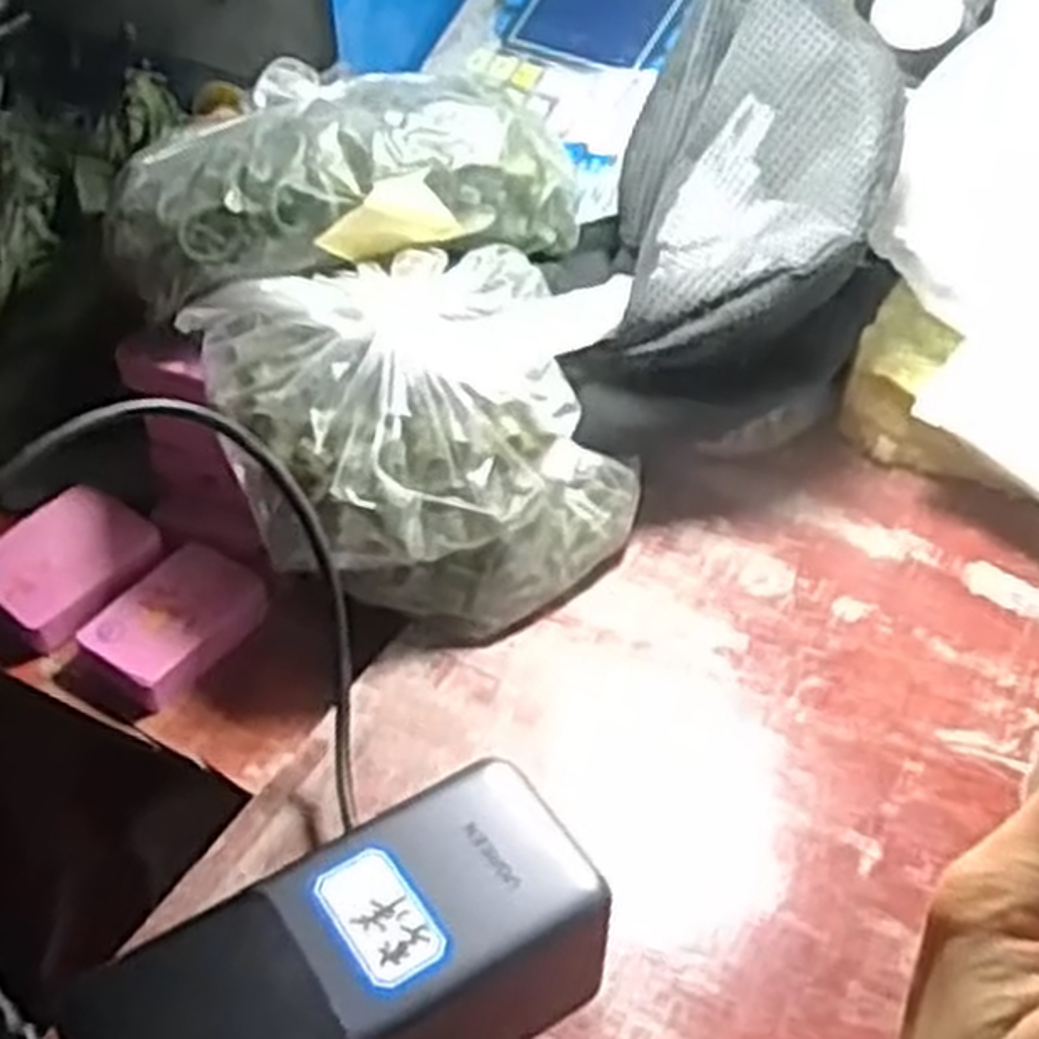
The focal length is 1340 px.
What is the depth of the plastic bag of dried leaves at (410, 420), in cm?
52.4
